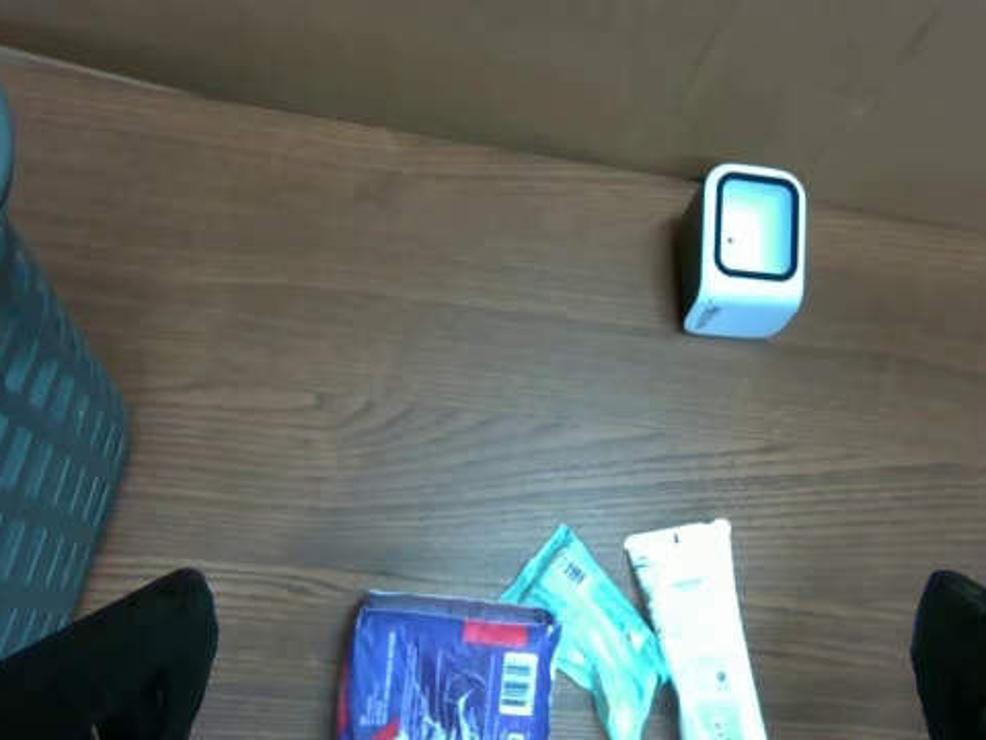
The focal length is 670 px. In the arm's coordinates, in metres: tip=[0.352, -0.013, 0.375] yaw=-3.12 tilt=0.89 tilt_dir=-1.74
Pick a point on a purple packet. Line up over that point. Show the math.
Purple packet: pixel (452, 656)
Spot straight below the gripper: (426, 647)
Gap right in the image: about 0.015 m
Gap up in the image: about -0.005 m
Image right, in the arm's axes = (cos(yaw), sin(yaw)) = (cos(-3.12), sin(-3.12)) = (-1.000, -0.022)
Image up, in the arm's axes = (-sin(yaw), cos(yaw)) = (0.022, -1.000)
Move = gap right * image right + gap up * image up = 0.015 * (-1.000, -0.022) + (-0.005) * (0.022, -1.000) = (-0.015, 0.005) m
New position = tip + move = (0.352, -0.013) + (-0.015, 0.005) = (0.337, -0.008) m
Distance to move = sqrt((-0.015)^2 + 0.005^2) = 0.016 m
Already lined up (within 0.02 m)? 0.016 < 0.02, so yes
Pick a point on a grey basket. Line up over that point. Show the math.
Grey basket: pixel (9, 410)
Spot straight below the gripper: (426, 647)
Gap right in the image: about -0.187 m
Gap up in the image: about 0.088 m
Image right, in the arm's axes = (cos(yaw), sin(yaw)) = (cos(-3.12), sin(-3.12)) = (-1.000, -0.022)
Image up, in the arm's axes = (-sin(yaw), cos(yaw)) = (0.022, -1.000)
Move = gap right * image right + gap up * image up = -0.187 * (-1.000, -0.022) + 0.088 * (0.022, -1.000) = (0.189, -0.084) m
New position = tip + move = (0.352, -0.013) + (0.189, -0.084) = (0.541, -0.097) m
Distance to move = sqrt(0.189^2 + (-0.084)^2) = 0.207 m
Already lined up (within 0.02 m)? 0.207 >= 0.02, so no
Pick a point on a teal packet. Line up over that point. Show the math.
Teal packet: pixel (607, 656)
Spot straight below the gripper: (426, 647)
Gap right in the image: about 0.118 m
Gap up in the image: about -0.004 m
Image right, in the arm's axes = (cos(yaw), sin(yaw)) = (cos(-3.12), sin(-3.12)) = (-1.000, -0.022)
Image up, in the arm's axes = (-sin(yaw), cos(yaw)) = (0.022, -1.000)
Move = gap right * image right + gap up * image up = 0.118 * (-1.000, -0.022) + (-0.004) * (0.022, -1.000) = (-0.118, 0.001) m
New position = tip + move = (0.352, -0.013) + (-0.118, 0.001) = (0.234, -0.012) m
Distance to move = sqrt((-0.118)^2 + 0.001^2) = 0.118 m
Already lined up (within 0.02 m)? 0.118 >= 0.02, so no
